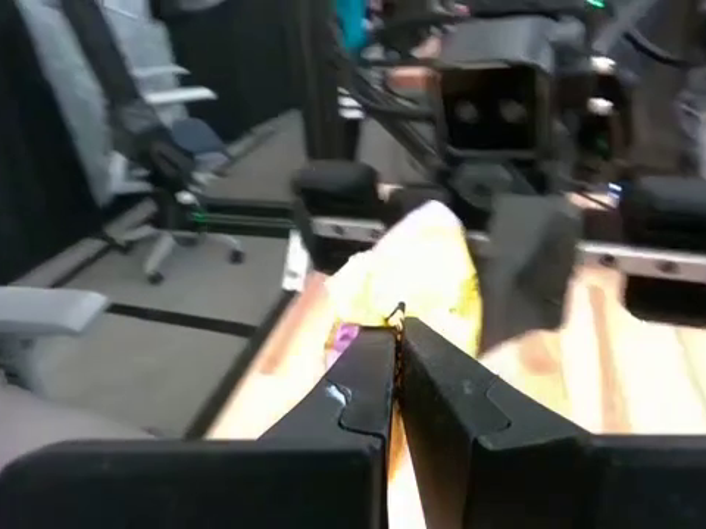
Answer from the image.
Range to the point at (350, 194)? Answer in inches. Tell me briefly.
Looking through the camera, the point at (350, 194) is about 8.9 in away.
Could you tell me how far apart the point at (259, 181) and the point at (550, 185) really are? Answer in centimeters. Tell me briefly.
Between the point at (259, 181) and the point at (550, 185), the distance is 270.1 cm.
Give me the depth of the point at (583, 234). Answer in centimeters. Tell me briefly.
Looking through the camera, the point at (583, 234) is about 18.5 cm away.
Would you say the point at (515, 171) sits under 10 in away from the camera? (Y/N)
Y
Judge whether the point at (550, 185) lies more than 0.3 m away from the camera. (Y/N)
N
